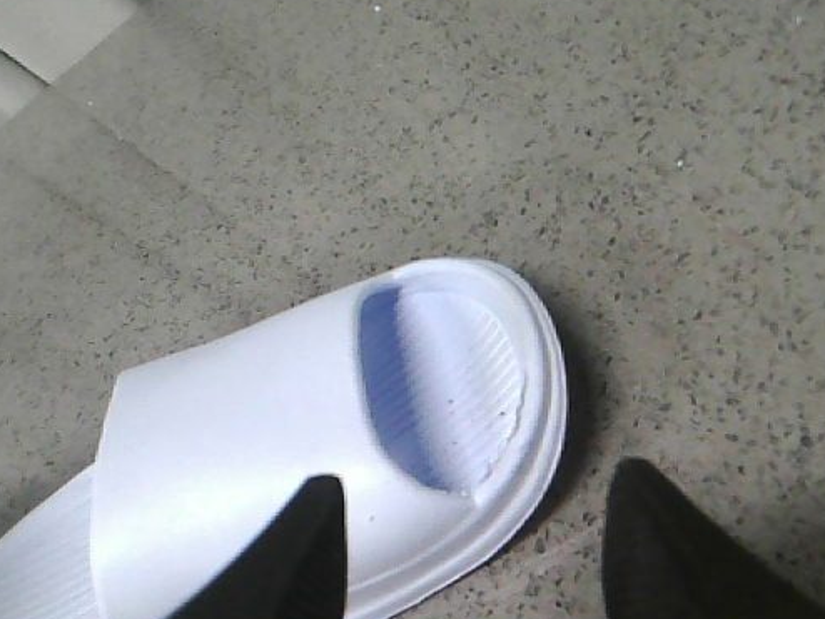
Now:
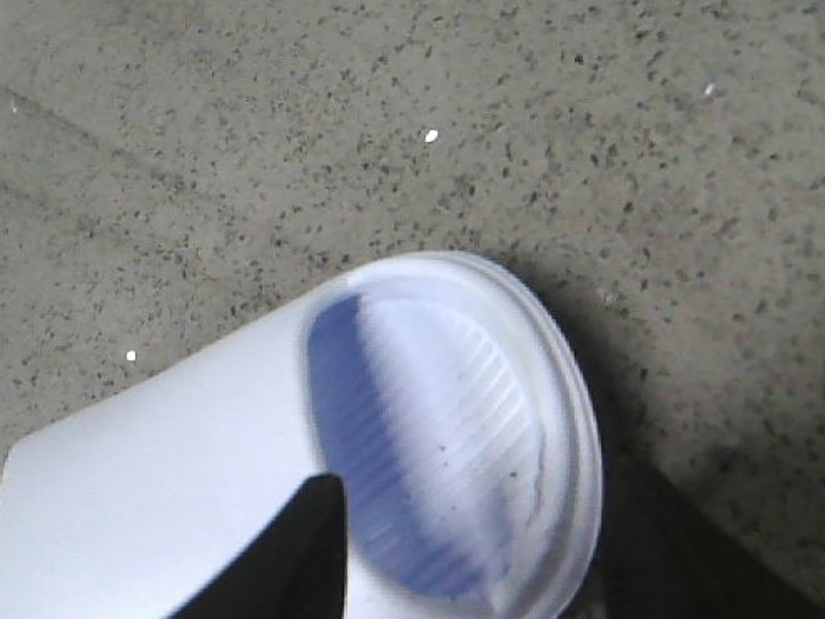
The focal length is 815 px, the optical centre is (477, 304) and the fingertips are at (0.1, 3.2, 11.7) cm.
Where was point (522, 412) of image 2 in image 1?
[513, 370]
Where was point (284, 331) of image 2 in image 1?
[342, 304]
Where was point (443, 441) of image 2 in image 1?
[453, 396]
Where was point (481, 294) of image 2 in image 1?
[495, 285]
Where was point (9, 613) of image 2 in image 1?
[116, 490]
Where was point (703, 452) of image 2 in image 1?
[645, 416]
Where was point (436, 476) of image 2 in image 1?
[444, 419]
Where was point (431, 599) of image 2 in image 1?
[432, 490]
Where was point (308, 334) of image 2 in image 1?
[360, 309]
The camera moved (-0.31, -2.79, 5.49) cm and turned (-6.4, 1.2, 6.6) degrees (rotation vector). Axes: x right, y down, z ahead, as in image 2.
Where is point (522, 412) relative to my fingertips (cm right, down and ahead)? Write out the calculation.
Same point in image 1: (513, 370)
Lens distortion: small
Corrected for the turn = (513, 370) rotated by (6.4, -1.2, -6.6) degrees = (498, 275)
Parallax in y = 275 - 412 = -137 px
Pixels from centre = 275 - 304 = -29 px
Depth = (focal length * move down - pixels from centre * move ahead) / parallax = (815 * (-2.79) - (-29) * 5.49) / (-137) = (-2273.85 - (-159.21)) / (-137) = -2114.64 / (-137) = 15.4 cm
Right of the camera = (x - centre x) * depth / focal length = (522 - 477) * 15.4 / 815 = 0.9 cm
Down from the camera = (y - centre y) * depth / focal length = (412 - 304) * 15.4 / 815 = 2.0 cm
Offset = (right, down, depth) - fingertips = (0.9, 2.0, 15.4) - (0.1, 3.2, 11.7) = (0.8, -1.2, 3.7) cm
Between the fingers? no
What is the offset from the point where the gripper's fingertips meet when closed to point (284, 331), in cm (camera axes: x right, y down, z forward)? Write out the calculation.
Same point in image 1: (342, 304)
Lens distortion: small
Corrected for the turn = (342, 304) rotated by (6.4, -1.2, -6.6) degrees = (319, 229)
Parallax in y = 229 - 331 = -102 px
Pixels from centre = 229 - 304 = -75 px
Depth = (focal length * move down - pixels from centre * move ahead) / parallax = (815 * (-2.79) - (-75) * 5.49) / (-102) = (-2273.85 - (-411.75)) / (-102) = -1862.1 / (-102) = 18.3 cm
Right of the camera = (x - centre x) * depth / focal length = (284 - 477) * 18.3 / 815 = -4.3 cm
Down from the camera = (y - centre y) * depth / focal length = (331 - 304) * 18.3 / 815 = 0.6 cm
Offset = (right, down, depth) - fingertips = (-4.3, 0.6, 18.3) - (0.1, 3.2, 11.7) = (-4.4, -2.6, 6.6) cm
Between the fingers? no
